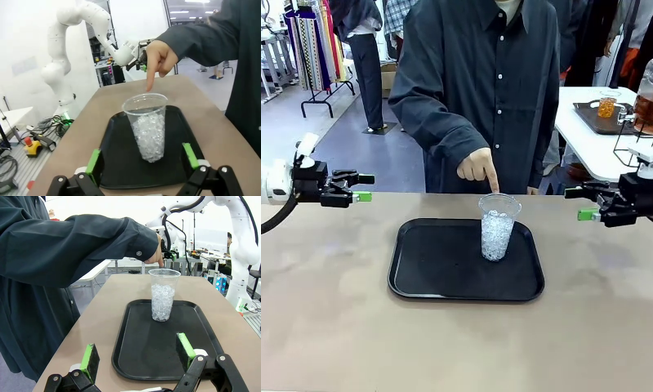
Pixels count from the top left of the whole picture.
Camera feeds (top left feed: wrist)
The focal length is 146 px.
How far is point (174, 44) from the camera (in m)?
0.298
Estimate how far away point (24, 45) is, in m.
1.676
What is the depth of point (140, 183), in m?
0.277
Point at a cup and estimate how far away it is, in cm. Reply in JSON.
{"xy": [147, 127], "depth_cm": 27.5}
